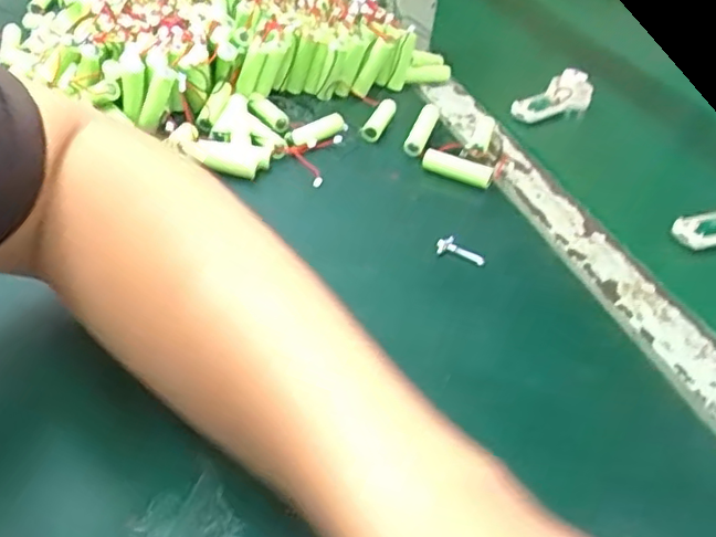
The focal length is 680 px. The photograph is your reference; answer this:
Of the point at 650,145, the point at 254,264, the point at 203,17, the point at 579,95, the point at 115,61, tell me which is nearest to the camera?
the point at 254,264

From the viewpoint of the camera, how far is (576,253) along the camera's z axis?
1.427 feet

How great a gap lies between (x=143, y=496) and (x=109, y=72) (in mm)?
328

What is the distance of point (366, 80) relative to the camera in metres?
0.62

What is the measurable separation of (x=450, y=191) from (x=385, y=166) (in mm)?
52

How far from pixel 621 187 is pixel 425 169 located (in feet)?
2.40

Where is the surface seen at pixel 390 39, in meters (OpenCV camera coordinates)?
(0.028, -0.195, 0.579)

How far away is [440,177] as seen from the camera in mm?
496

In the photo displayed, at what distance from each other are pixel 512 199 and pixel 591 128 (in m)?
0.61

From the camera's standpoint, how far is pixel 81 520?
0.841 ft

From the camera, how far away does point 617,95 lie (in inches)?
36.88

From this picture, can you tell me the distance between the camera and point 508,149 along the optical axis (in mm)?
542

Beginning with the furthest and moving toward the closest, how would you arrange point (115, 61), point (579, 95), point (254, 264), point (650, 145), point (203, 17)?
1. point (650, 145)
2. point (579, 95)
3. point (203, 17)
4. point (115, 61)
5. point (254, 264)

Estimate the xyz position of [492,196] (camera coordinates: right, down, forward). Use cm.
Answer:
(9.6, -5.2, 48.8)

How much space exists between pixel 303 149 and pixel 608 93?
2.014ft

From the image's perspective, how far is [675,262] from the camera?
0.61 m

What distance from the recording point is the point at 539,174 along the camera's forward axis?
0.52 m

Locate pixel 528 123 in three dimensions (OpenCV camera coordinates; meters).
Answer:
(0.157, -0.134, 0.627)

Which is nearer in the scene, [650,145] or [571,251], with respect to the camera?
[571,251]

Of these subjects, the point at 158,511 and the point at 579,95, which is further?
the point at 579,95

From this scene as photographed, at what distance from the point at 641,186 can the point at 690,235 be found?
69.6 centimetres

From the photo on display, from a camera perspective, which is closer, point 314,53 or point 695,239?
point 695,239

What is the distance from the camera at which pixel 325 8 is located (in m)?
0.62
